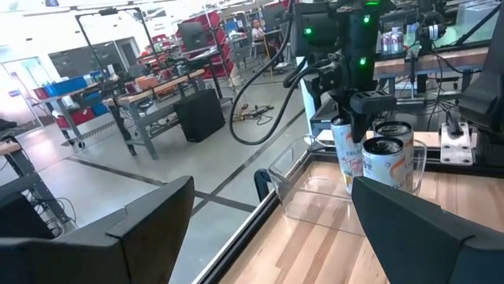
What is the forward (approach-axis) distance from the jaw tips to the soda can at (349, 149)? 12.2 inches
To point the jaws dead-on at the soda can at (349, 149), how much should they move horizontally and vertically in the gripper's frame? 6.0 inches to the right; 4.0 inches down
